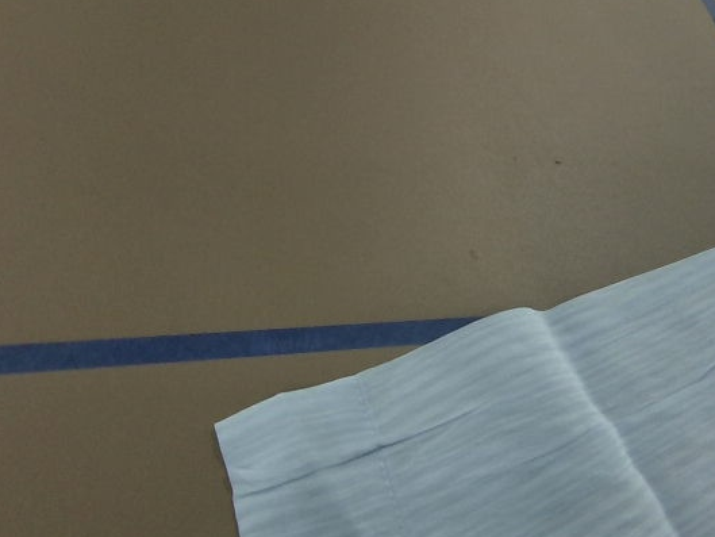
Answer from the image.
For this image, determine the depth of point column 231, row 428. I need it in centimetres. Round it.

approx. 20 centimetres

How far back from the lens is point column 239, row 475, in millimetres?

approx. 193 millimetres

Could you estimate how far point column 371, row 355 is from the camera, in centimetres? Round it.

approx. 22 centimetres

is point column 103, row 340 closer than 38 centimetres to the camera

yes

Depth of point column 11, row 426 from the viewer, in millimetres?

approx. 190 millimetres

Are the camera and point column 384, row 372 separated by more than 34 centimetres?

no

